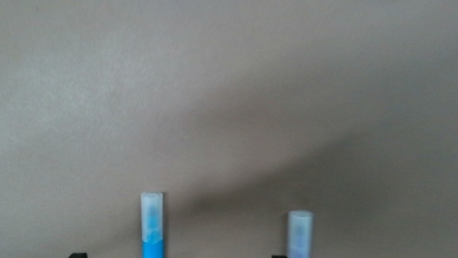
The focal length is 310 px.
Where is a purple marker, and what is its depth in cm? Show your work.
Location: (299, 245)
Endpoints: (286, 248), (310, 250)
Size in the image = sqrt((310 - 286)^2 + (250 - 248)^2) = 24 px
True size ≈ 1.7 cm
Depth = focal length * true size / size in the image = 310 * 1.7 / 24 = 22.0 cm
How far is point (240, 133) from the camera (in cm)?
22.3
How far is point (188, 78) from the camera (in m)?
0.217
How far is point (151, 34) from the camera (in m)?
0.213
